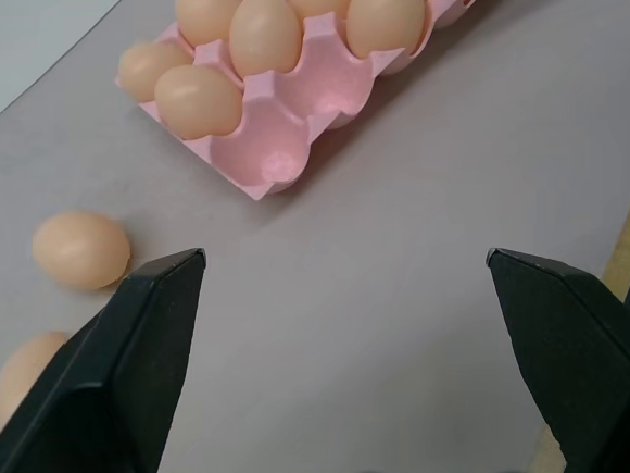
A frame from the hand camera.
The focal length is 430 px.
Check if the point at (626, 348) is closer to camera than the point at (388, 183). Answer: Yes.
Is the point at (315, 21) less than 100 mm away from where the picture was taken? Answer: No.
How far does the point at (449, 10) lie from the point of view of this shot? (Unit: millimeters) Answer: 214
Please tell me the depth of the point at (383, 199) as seen from the camera. (Unit: millimeters) Answer: 205
